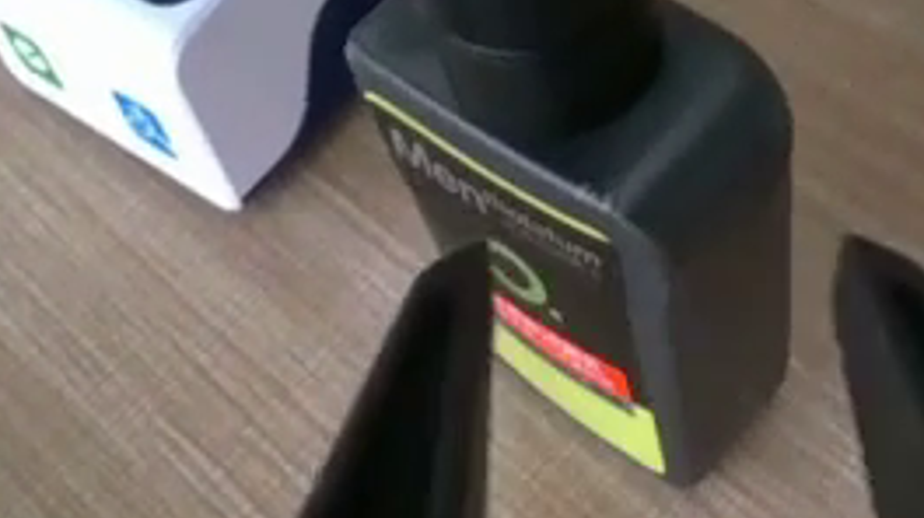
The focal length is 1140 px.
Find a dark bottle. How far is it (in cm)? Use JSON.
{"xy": [582, 113], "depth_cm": 15.5}
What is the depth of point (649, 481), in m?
0.239
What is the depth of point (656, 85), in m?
0.160
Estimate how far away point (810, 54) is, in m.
0.285
